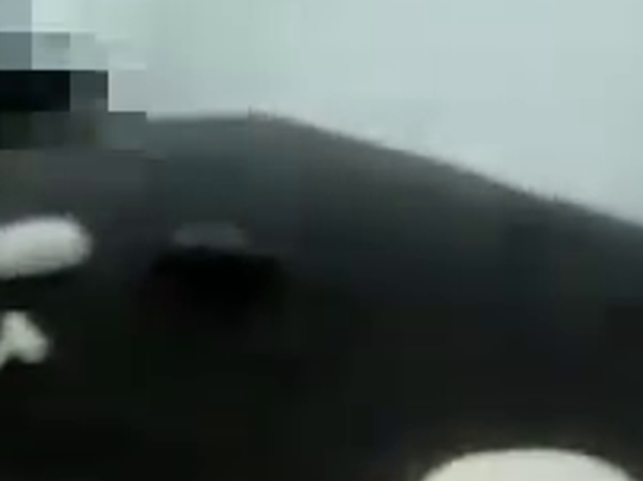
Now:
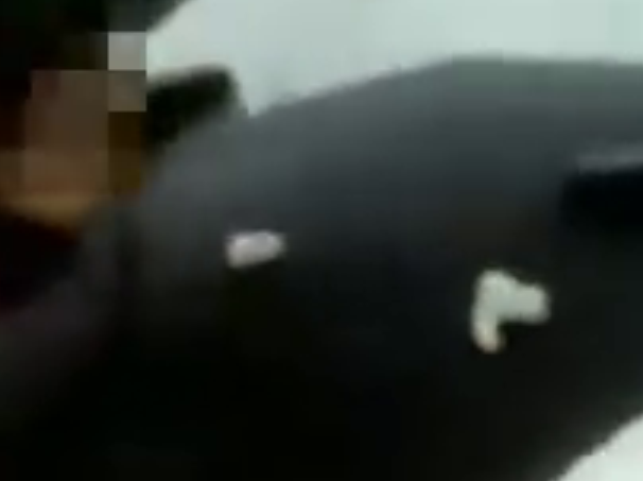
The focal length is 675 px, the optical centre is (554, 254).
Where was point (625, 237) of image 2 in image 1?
[169, 311]
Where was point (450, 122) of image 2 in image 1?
[180, 175]
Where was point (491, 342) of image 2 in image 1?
out of view
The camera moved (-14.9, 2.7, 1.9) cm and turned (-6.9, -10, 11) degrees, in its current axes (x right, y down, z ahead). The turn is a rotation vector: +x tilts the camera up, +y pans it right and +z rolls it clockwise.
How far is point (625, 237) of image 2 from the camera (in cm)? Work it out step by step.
Match in image 1: (169, 311)
Lens distortion: too large to triangulate
Depth ≈ 27.8 cm
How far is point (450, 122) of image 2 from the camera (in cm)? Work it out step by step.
Match in image 1: (180, 175)
Lens distortion: too large to triangulate
Depth ≈ 50.2 cm
